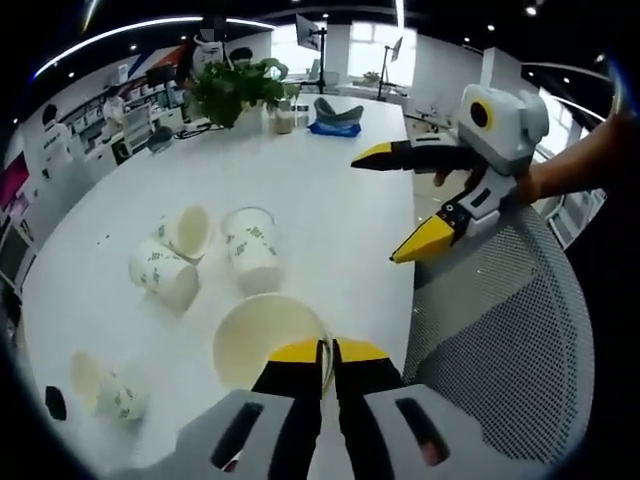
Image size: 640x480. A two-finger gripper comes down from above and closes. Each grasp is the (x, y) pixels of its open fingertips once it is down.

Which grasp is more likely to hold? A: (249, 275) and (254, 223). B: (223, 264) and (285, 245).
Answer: B

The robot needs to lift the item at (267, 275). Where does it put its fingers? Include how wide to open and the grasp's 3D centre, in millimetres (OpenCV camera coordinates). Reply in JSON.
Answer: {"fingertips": [[219, 257], [285, 240]], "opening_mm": 84, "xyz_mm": [-87, 11, 245]}

